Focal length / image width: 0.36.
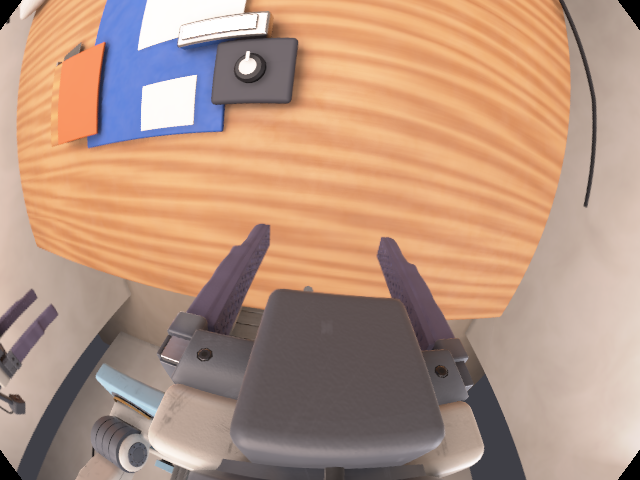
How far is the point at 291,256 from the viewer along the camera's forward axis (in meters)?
0.435

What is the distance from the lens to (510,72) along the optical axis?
0.249 metres

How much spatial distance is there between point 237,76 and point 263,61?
4.3cm

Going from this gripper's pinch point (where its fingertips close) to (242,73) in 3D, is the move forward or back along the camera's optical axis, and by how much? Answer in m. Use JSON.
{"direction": "forward", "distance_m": 0.084}

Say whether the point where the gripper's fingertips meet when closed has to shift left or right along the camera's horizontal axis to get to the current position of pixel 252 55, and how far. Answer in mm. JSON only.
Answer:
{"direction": "left", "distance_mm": 99}

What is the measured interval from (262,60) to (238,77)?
0.138ft

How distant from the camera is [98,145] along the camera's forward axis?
31.8cm

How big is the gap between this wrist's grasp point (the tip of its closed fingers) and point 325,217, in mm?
234

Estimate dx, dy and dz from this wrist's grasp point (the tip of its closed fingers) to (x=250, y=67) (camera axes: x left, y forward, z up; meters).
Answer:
(0.100, 0.079, 0.241)

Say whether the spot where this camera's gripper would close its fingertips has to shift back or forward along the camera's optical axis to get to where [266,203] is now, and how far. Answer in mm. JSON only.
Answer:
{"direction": "forward", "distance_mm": 221}

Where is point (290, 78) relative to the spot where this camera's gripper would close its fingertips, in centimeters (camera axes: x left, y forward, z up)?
(4.6, 10.3, 23.1)

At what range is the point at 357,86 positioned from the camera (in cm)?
30.0

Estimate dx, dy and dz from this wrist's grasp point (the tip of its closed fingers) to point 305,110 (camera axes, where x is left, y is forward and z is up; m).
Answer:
(0.026, 0.152, 0.203)

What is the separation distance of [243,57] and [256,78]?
0.041 metres

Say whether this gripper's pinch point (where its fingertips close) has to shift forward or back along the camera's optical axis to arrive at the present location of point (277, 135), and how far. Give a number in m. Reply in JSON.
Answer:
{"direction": "forward", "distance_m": 0.170}

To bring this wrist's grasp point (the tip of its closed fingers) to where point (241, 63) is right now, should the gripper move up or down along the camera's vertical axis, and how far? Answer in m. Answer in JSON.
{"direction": "up", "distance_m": 0.249}

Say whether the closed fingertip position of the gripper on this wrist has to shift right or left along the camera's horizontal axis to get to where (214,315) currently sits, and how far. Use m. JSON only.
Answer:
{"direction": "left", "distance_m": 0.044}

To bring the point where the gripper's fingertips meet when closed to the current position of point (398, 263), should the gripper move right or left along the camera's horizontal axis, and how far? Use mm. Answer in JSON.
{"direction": "right", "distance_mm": 43}

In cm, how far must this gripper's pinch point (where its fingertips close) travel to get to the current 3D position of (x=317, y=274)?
29.1

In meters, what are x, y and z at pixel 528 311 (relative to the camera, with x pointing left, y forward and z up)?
(-1.290, 0.962, -0.442)
